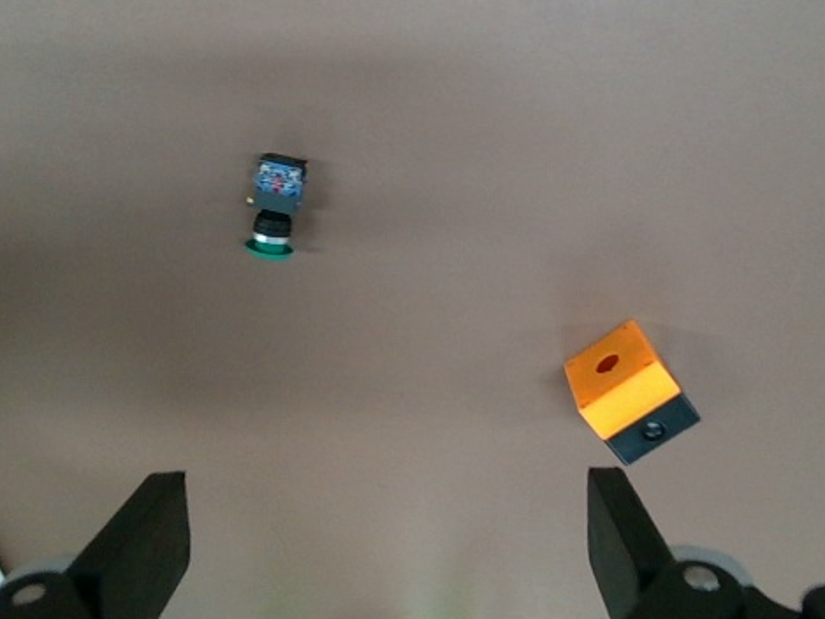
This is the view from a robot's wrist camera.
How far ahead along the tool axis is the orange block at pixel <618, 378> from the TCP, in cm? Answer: 34.9cm
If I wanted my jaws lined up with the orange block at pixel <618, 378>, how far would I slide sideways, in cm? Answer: Right: 15.6cm
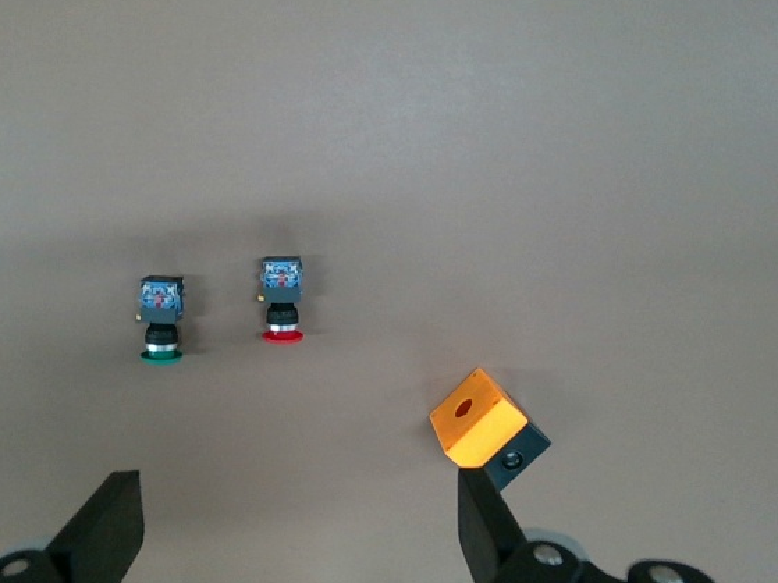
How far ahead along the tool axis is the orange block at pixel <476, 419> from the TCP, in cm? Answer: 29.7cm
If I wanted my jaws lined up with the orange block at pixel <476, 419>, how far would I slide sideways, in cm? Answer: Right: 13.7cm
